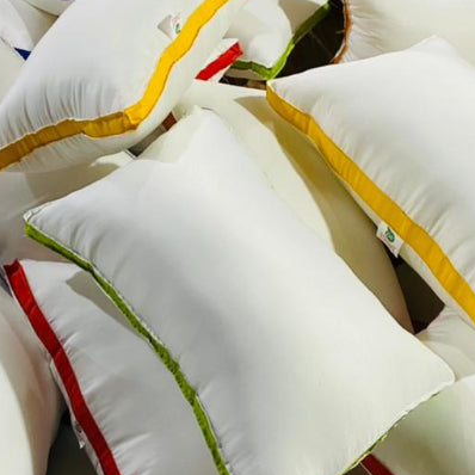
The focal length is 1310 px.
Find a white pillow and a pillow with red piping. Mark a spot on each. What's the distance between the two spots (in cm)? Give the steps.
White pillow: pixel (245, 318), depth ~ 192.6 cm
Pillow with red piping: pixel (145, 462), depth ~ 200.2 cm
Gap in the image plane ~ 27.4 cm
Depth gap = 200.2 - 192.6 = 7.6 cm
Straight-line distance = sqrt(gap in the image plane**2 + depth gap**2) = sqrt(27.4**2 + 7.6**2) = 28.4 cm
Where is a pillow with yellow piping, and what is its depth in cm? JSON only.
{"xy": [426, 168], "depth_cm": 211.7}
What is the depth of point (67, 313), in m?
2.106
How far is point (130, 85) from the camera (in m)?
2.112
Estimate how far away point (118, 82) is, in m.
2.107
